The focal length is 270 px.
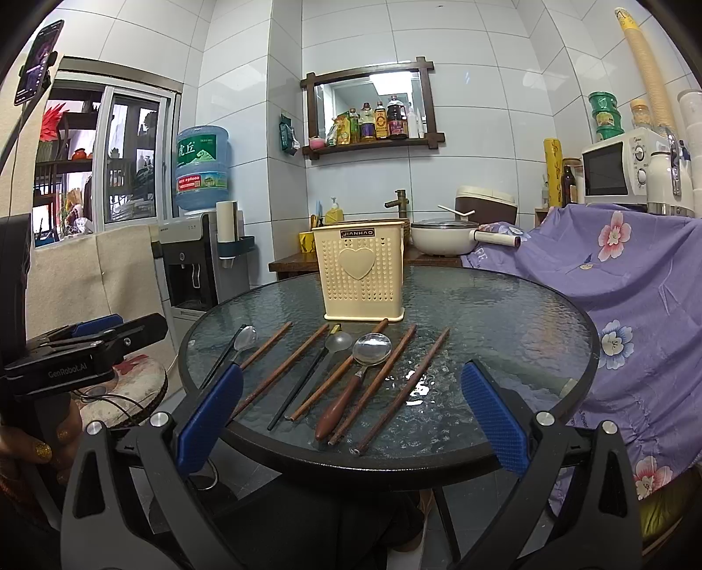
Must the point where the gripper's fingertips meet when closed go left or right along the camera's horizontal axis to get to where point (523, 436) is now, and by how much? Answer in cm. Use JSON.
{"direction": "right", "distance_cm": 5.1}

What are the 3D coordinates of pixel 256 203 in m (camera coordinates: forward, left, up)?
(1.169, 0.438, 0.373)

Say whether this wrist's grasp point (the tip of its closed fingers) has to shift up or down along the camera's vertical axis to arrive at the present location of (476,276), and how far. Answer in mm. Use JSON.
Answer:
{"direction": "up", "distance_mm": 58}

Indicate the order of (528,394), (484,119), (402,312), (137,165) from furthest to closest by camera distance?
(484,119) > (137,165) > (402,312) > (528,394)

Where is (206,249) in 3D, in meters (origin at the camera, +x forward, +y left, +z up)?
(0.981, 0.582, 0.140)

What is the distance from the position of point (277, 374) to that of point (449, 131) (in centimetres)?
143.6

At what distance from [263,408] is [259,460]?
0.06 m

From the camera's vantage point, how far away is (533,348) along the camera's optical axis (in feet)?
0.96

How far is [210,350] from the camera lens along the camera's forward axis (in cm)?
36.3

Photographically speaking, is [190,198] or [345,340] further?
[190,198]

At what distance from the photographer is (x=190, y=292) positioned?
3.580ft

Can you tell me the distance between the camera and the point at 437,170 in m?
1.29

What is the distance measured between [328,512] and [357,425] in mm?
107

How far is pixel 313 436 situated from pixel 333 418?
0.02 m

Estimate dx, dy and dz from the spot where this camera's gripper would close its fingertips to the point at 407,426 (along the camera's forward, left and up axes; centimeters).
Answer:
(7.6, -4.7, -8.6)

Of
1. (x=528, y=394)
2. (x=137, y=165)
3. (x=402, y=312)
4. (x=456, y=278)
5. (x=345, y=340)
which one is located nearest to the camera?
(x=528, y=394)

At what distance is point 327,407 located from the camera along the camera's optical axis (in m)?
0.24

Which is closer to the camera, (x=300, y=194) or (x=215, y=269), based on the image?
(x=215, y=269)

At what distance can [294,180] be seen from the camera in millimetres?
1351

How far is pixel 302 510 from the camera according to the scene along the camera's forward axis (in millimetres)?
194

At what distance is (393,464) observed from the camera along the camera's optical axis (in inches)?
6.35

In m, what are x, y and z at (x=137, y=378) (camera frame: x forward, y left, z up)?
(0.432, 0.469, -0.209)

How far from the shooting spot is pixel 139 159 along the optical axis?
937 millimetres

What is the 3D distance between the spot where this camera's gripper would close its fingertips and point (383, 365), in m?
0.20

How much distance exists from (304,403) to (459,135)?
4.793 ft

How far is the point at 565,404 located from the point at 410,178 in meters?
1.34

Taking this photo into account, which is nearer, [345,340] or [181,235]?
[345,340]
